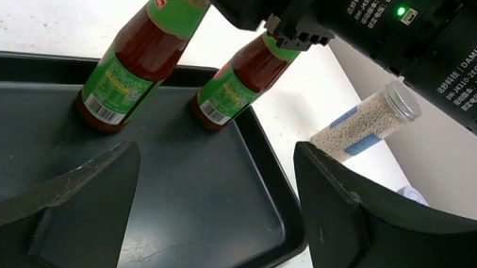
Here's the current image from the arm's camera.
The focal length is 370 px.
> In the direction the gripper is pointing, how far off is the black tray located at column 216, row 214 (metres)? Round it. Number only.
0.07
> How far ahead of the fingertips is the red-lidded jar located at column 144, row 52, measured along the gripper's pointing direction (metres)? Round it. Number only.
0.12
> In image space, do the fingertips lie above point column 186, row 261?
yes
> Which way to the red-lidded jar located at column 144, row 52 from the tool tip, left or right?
left
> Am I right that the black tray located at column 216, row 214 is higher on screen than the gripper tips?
no
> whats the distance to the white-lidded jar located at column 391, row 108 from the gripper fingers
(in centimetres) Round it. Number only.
39
